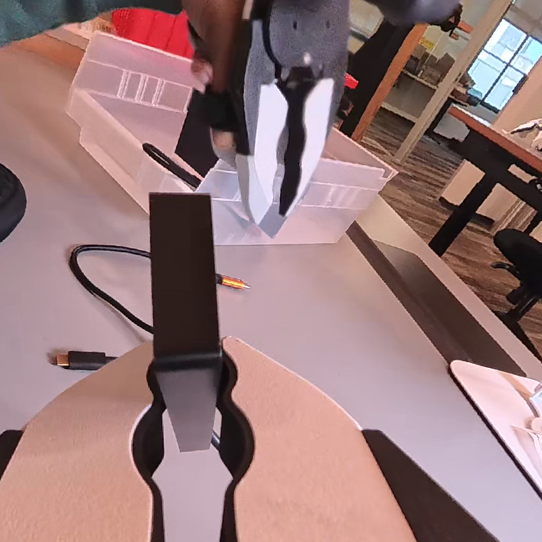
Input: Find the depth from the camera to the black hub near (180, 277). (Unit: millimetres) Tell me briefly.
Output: Somewhere near 91 mm.
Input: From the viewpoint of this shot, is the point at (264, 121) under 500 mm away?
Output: Yes
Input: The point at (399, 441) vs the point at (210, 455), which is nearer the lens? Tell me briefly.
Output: The point at (210, 455), by the look of it.
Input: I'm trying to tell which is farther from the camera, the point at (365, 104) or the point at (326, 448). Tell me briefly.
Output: That would be the point at (365, 104).
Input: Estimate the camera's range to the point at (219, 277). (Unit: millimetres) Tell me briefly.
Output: The camera is 441 mm from the point at (219, 277).
